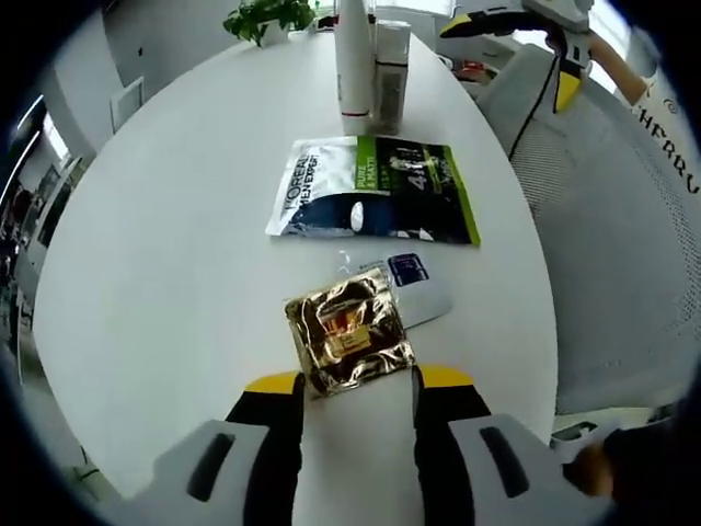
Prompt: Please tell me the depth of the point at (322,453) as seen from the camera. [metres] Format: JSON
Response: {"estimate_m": 0.099}

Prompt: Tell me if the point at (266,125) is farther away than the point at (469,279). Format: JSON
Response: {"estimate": true}

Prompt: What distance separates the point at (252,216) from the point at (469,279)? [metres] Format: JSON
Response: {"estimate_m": 0.168}

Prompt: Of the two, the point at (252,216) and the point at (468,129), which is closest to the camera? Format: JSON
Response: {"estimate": "point at (252,216)"}

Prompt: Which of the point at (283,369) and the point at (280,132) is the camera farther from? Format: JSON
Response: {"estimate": "point at (280,132)"}

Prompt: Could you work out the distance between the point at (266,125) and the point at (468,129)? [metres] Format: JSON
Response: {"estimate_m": 0.247}

